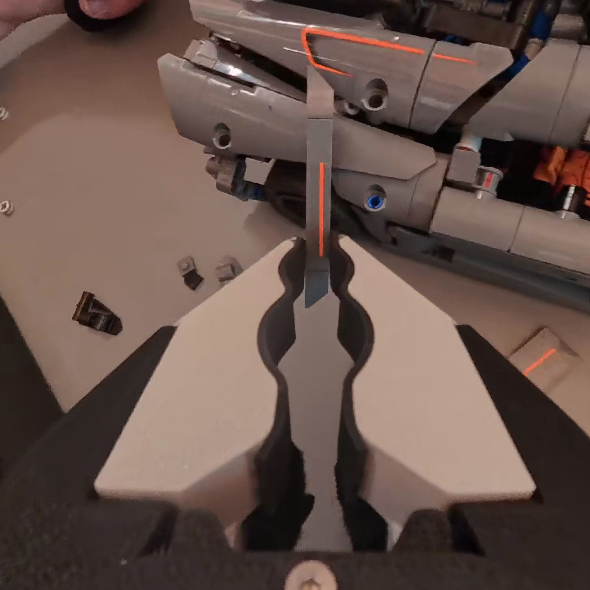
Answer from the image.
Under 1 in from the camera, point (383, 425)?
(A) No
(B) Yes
A
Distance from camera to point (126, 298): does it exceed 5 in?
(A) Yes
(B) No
A
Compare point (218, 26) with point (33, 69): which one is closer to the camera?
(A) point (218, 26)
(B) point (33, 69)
A
